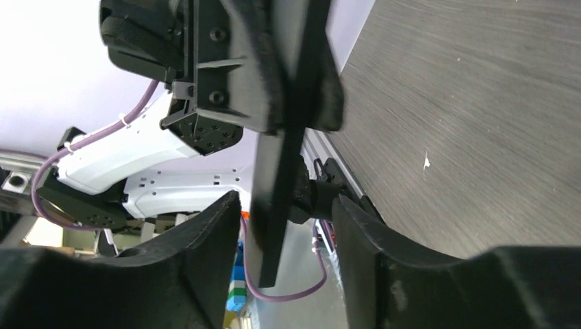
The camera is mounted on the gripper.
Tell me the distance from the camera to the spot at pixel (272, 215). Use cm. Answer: 12.1 cm.
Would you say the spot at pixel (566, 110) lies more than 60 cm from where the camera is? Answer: No.
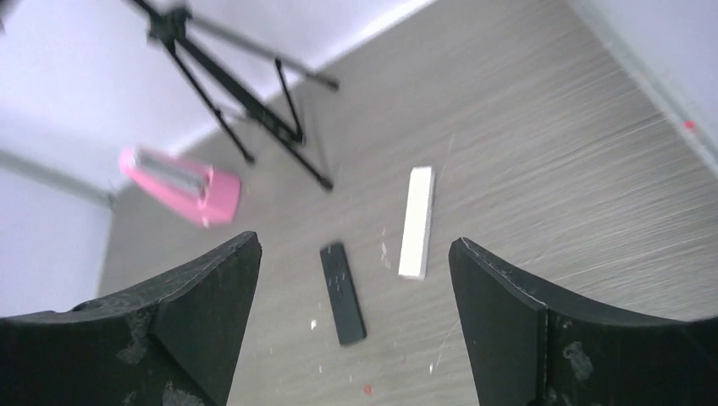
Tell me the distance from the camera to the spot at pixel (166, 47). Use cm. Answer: 44.8 cm.
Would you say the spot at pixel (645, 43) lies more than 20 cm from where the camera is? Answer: Yes.
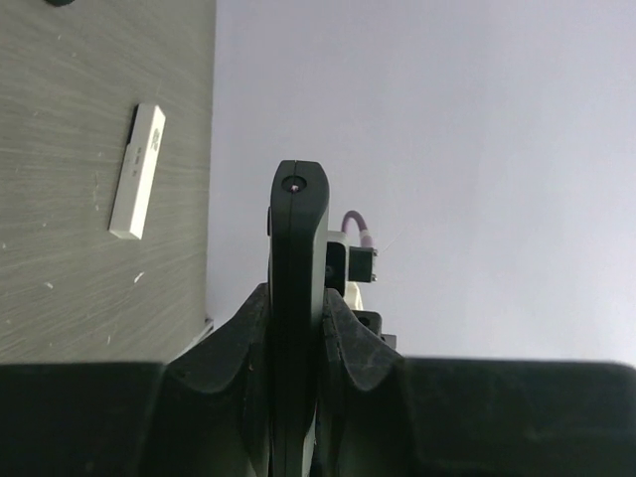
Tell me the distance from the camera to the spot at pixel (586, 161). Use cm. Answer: 79.2 cm.
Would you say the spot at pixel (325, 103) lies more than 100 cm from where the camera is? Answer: No.
